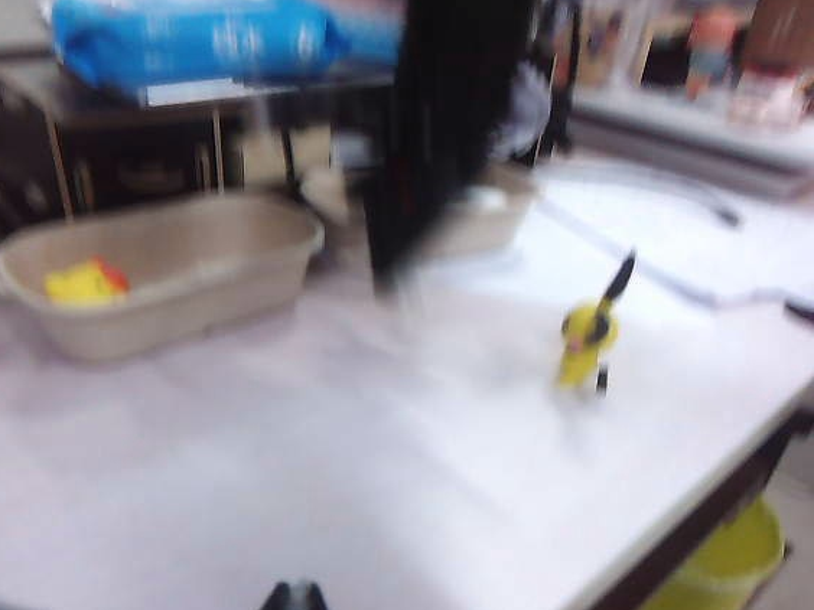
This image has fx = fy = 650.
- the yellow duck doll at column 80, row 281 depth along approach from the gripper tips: 0.268 metres.
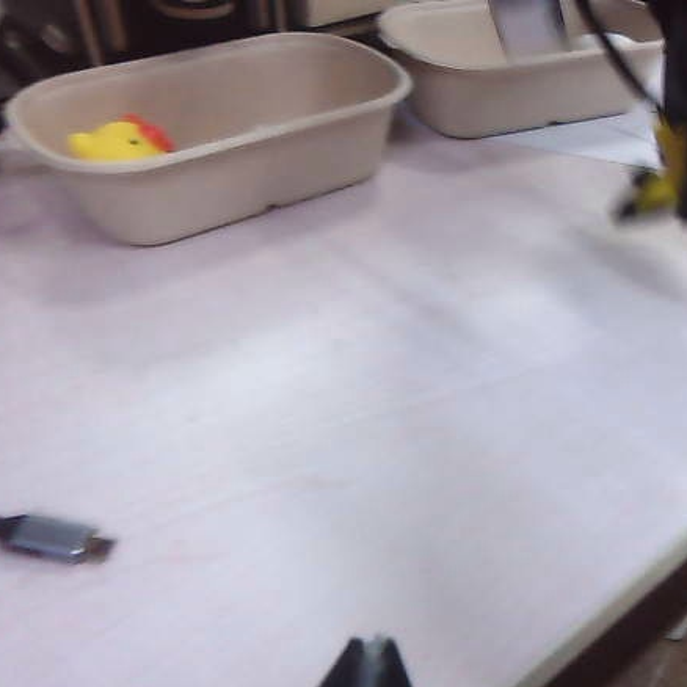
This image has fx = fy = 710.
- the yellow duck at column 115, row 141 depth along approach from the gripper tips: 0.264 metres.
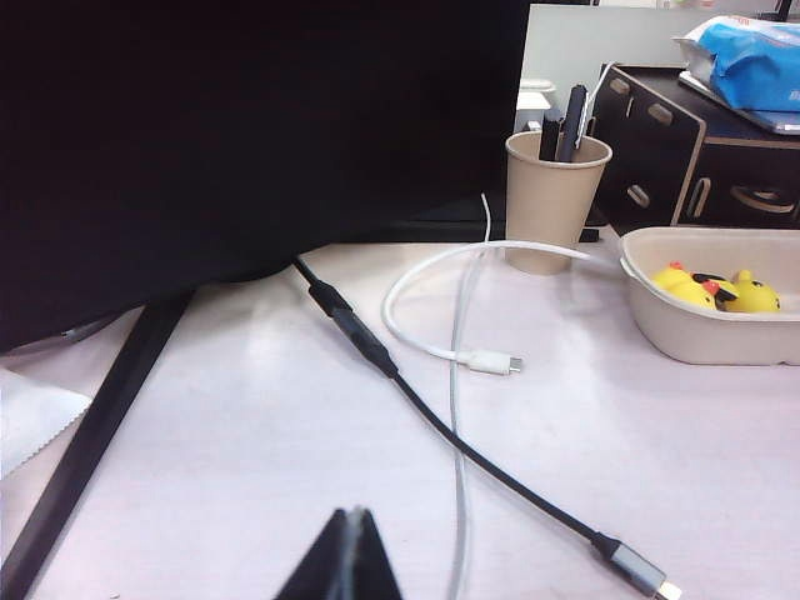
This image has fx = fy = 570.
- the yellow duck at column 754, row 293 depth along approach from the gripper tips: 0.267 metres.
